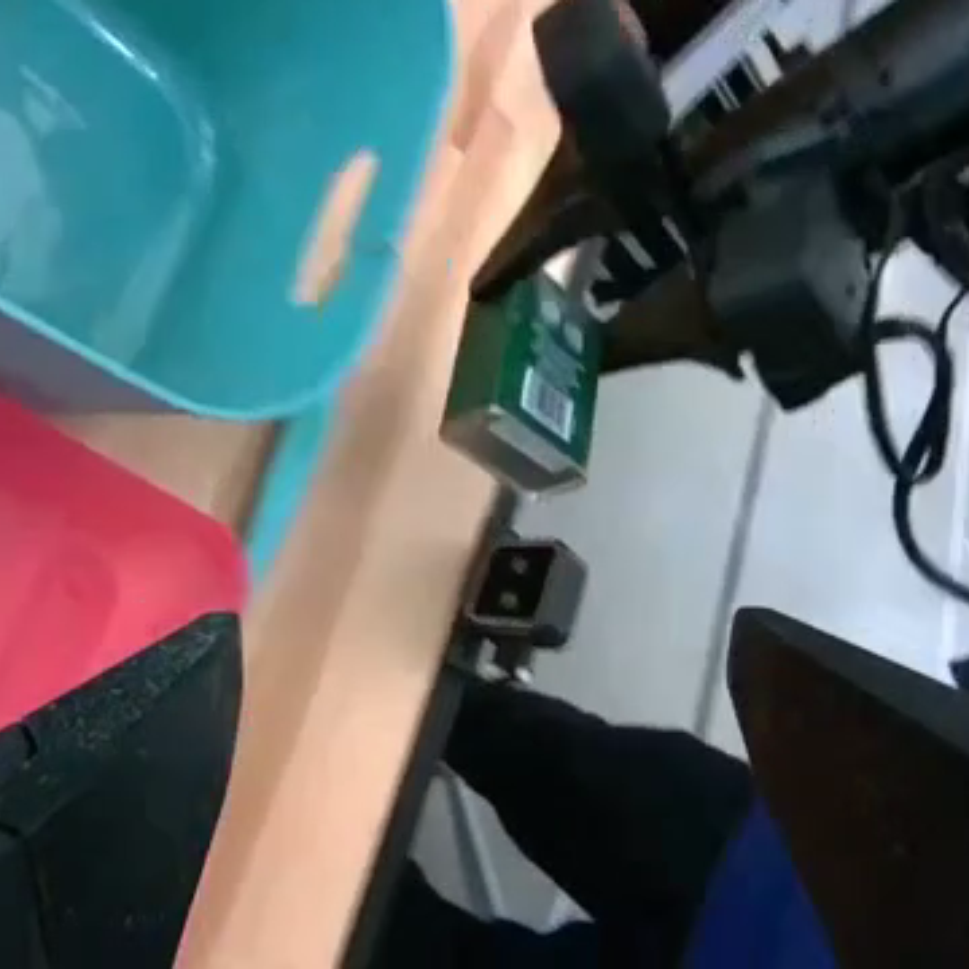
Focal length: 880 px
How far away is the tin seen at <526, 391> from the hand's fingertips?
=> Around 9 inches to the tin seen at <526, 391>.
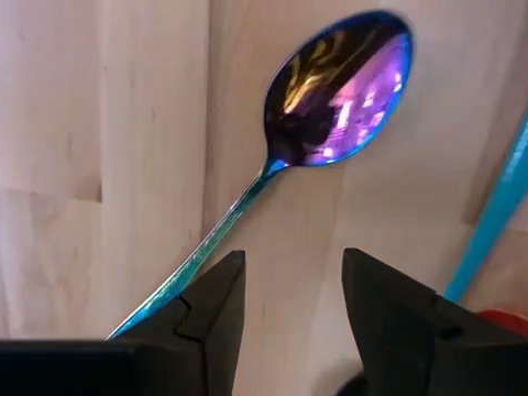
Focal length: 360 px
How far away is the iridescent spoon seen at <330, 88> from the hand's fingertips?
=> Around 2 inches to the iridescent spoon seen at <330, 88>.
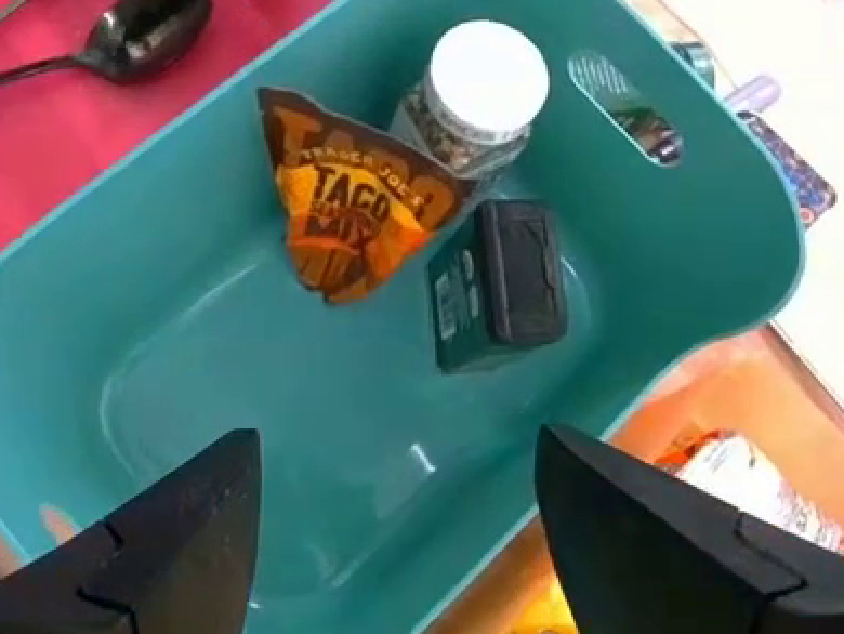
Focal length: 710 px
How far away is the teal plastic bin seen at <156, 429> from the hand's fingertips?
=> Around 9 inches to the teal plastic bin seen at <156, 429>.
